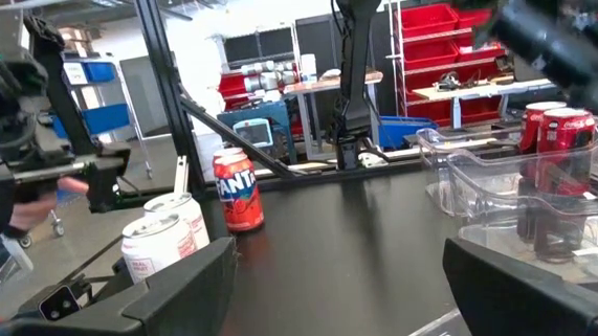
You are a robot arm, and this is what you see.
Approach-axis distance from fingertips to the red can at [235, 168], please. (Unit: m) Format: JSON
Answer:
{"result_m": 0.419}
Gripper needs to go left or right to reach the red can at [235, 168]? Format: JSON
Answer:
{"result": "left"}
